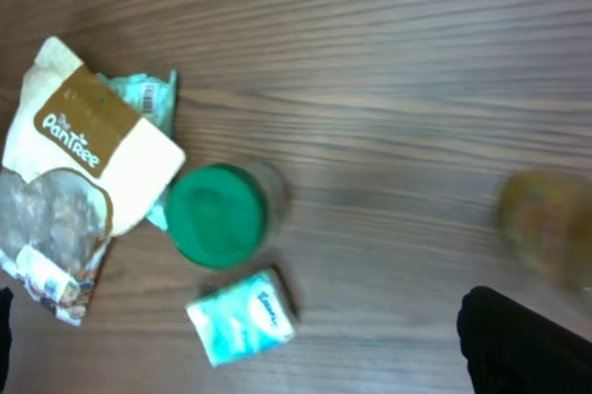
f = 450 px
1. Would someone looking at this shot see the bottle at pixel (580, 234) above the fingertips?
Yes.
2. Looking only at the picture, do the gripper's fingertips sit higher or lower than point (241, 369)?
The gripper's fingertips are higher in the picture.
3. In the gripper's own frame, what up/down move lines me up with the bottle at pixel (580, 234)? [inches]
For the arm to point straight at the bottle at pixel (580, 234), its up/down shift in the gripper's own frame is 1.9 in down.
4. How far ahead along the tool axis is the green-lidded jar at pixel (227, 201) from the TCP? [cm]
Along where the gripper points, the separation between its tips and the green-lidded jar at pixel (227, 201) is 17.1 cm.
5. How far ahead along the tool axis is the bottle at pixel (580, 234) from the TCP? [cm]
Along where the gripper points, the separation between its tips and the bottle at pixel (580, 234) is 9.2 cm.
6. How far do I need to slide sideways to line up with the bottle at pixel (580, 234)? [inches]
The side-to-side move that centers the gripper on the bottle at pixel (580, 234) is 5.8 in right.
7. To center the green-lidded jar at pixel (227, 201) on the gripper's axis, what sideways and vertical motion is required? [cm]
In the gripper's frame, pointing the fingers straight at the green-lidded jar at pixel (227, 201) calls for a shift of 1.3 cm left and 8.0 cm down.
